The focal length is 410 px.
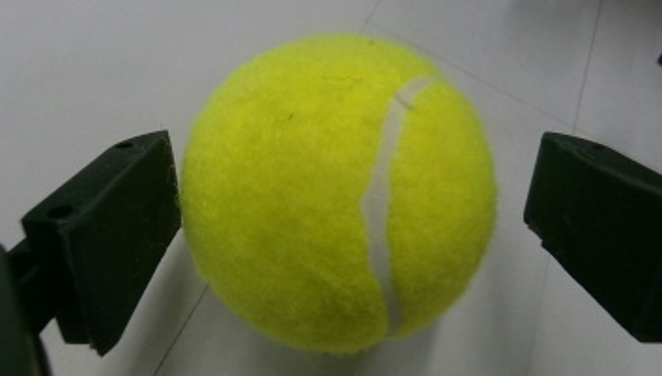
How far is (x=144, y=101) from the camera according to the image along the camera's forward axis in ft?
0.419

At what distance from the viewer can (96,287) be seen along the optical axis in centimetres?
6.4

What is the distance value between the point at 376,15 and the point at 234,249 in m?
0.132

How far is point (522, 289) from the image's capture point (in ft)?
0.423

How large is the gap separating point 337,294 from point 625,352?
0.117 m

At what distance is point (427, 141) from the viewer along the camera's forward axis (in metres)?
0.065

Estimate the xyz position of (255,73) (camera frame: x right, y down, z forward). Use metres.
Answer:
(-0.013, -0.020, 0.071)

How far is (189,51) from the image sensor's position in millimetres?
139

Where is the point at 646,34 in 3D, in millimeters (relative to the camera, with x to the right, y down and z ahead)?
(153, -74, 196)

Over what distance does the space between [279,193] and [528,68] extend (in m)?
0.152

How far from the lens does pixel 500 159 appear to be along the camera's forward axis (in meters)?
0.148

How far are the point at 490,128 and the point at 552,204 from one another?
0.228ft

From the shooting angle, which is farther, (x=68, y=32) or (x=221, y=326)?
(x=68, y=32)

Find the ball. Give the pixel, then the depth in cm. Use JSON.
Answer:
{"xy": [337, 191], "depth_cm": 6.0}

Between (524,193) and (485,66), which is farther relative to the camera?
(485,66)

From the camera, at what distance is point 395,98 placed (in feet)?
0.212

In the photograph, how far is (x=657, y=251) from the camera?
6.6cm

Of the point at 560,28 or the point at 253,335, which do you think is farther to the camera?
the point at 560,28
